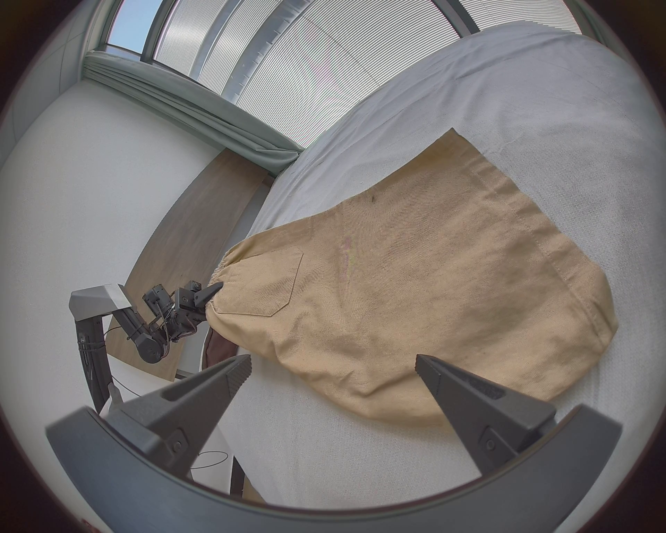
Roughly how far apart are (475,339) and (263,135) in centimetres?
142.2

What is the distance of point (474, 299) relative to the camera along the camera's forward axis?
0.106 metres

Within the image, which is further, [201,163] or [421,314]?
[201,163]

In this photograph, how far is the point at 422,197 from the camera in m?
0.179

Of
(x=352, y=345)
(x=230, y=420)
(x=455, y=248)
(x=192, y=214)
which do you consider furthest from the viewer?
(x=192, y=214)

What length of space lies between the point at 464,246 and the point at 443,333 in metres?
0.073

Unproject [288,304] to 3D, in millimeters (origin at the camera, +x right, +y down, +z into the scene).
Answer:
(-57, 49, 228)

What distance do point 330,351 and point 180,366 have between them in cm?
97.0

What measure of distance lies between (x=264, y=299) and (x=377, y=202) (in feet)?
0.662

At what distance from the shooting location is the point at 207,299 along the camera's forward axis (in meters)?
0.293

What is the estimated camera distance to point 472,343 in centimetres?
9.6

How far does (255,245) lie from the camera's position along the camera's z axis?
12.61 inches

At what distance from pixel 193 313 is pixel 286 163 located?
3.876 ft

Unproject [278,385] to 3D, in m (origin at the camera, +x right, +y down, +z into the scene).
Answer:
(-0.077, 0.169, 0.223)

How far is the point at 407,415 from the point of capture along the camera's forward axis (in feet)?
0.337

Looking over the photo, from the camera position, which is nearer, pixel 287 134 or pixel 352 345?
pixel 352 345

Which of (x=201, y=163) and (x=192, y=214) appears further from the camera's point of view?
(x=201, y=163)

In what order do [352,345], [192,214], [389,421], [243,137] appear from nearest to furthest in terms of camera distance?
[389,421]
[352,345]
[192,214]
[243,137]

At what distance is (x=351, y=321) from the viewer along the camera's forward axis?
175 millimetres

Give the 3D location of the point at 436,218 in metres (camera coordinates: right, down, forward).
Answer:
(0.103, -0.047, 0.158)

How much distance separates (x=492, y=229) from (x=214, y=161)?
1.482m

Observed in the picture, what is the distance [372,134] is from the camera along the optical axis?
0.376 m

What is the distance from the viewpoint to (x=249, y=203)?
3.704ft
